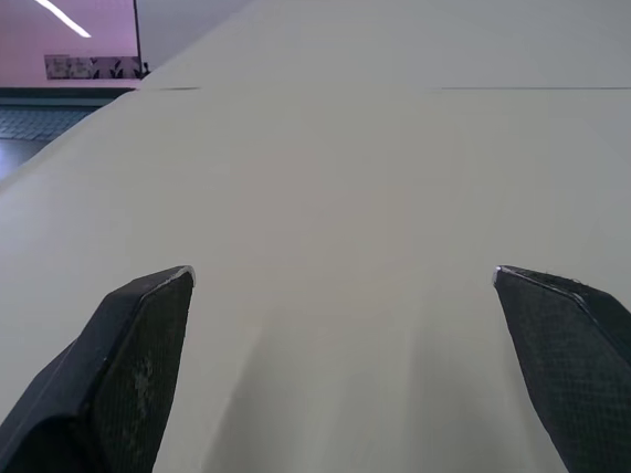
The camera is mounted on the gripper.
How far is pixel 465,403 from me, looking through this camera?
Approx. 11.0 cm.
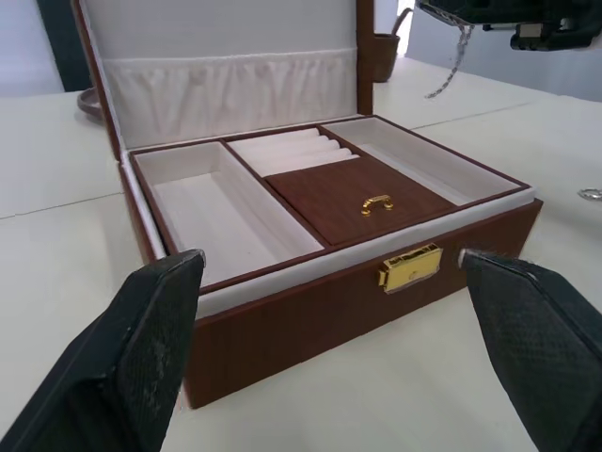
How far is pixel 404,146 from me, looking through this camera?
Approx. 31.5 cm.
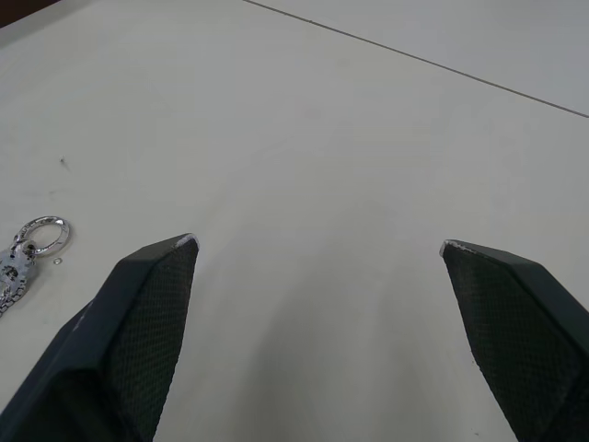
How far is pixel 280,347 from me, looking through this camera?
Approx. 12.6 cm.
